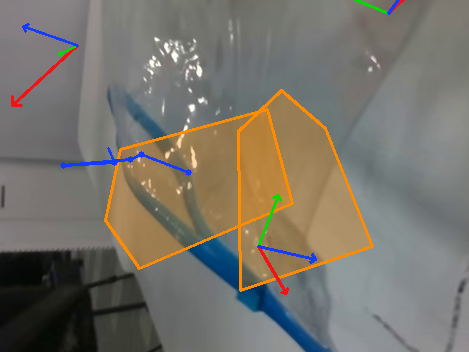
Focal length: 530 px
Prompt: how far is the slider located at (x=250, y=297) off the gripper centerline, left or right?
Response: Left 1.1 cm.

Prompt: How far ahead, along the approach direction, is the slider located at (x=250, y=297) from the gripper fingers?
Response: 5.0 cm.

